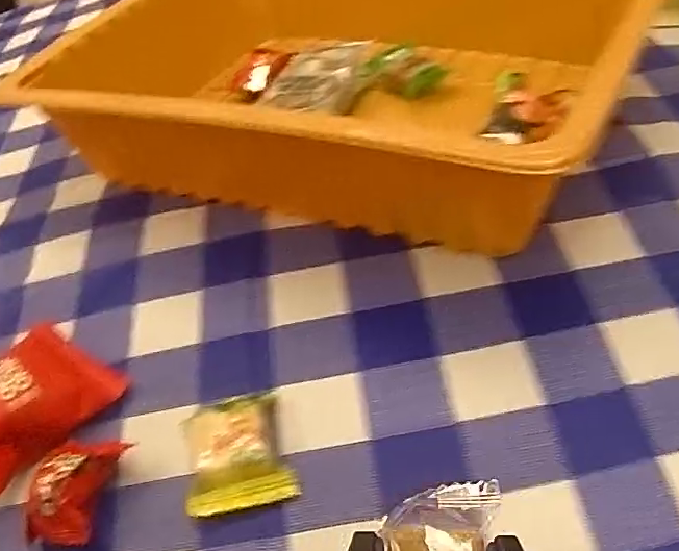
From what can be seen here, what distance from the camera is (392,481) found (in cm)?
22.0

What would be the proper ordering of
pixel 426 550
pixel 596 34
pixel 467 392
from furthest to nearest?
1. pixel 596 34
2. pixel 467 392
3. pixel 426 550

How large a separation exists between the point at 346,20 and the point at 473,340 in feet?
0.834

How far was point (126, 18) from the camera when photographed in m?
0.388

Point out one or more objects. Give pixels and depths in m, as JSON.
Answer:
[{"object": "green-yellow candy", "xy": [234, 455], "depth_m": 0.224}, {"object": "small red candy", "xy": [68, 492], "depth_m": 0.219}, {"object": "orange tray", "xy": [521, 200], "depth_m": 0.251}]

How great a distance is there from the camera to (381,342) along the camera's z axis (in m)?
0.262

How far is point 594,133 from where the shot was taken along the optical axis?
223 millimetres

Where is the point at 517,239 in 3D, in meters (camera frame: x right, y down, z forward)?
(0.062, -0.013, 0.271)

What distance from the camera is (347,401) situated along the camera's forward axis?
0.805ft

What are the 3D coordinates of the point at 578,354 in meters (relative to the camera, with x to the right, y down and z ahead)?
(0.077, 0.025, 0.242)

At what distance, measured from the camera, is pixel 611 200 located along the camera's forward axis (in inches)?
11.71

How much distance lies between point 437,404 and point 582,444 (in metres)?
0.047

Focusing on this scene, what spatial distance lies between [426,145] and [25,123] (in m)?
0.321

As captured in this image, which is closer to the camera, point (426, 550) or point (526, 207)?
point (426, 550)

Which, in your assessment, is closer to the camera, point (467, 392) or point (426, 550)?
point (426, 550)

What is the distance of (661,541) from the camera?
0.188 m

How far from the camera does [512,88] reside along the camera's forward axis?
0.341m

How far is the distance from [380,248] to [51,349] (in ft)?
0.422
